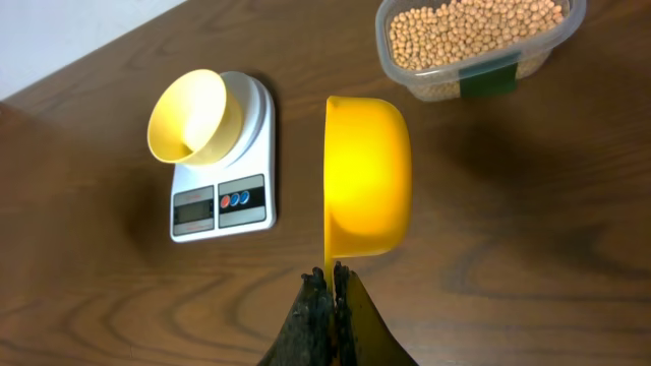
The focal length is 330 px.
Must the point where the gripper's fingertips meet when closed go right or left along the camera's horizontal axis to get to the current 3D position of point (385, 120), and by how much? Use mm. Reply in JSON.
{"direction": "right", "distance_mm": 20}

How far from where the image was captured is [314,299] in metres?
0.07

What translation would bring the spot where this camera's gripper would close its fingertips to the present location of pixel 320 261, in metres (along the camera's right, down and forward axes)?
(-0.001, 0.047, 0.242)

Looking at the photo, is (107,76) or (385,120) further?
(107,76)

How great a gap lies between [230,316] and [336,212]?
1.037ft

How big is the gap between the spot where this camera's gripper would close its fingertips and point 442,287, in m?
0.22

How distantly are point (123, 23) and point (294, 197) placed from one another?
1.907 ft

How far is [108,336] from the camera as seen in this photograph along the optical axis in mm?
426

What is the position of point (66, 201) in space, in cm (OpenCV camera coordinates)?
(-44.7, 3.6, 57.1)

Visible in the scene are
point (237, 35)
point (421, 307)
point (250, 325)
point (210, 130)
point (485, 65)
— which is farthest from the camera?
point (237, 35)

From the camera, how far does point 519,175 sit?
0.29 m

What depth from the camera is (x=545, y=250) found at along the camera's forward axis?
0.26m

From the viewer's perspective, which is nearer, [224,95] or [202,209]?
[224,95]

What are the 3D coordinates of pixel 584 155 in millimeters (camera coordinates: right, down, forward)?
(217, -22, 271)

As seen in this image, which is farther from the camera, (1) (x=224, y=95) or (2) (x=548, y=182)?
(1) (x=224, y=95)

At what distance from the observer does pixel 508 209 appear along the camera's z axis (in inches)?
11.07

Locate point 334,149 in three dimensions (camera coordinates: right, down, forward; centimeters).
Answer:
(0.4, -0.9, 9.9)

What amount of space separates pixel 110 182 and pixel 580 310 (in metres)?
0.62

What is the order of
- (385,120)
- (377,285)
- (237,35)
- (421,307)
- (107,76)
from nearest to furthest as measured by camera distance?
(385,120) < (421,307) < (377,285) < (237,35) < (107,76)

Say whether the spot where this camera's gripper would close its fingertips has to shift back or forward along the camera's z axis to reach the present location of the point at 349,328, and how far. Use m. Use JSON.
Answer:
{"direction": "back", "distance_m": 0.031}

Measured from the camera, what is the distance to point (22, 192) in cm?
64.9

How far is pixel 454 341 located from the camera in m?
0.27

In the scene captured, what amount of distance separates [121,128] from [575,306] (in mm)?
660

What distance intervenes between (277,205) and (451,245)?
0.629ft

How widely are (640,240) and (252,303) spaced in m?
0.34

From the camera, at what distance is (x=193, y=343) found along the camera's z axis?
14.50 inches

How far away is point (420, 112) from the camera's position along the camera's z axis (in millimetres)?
346
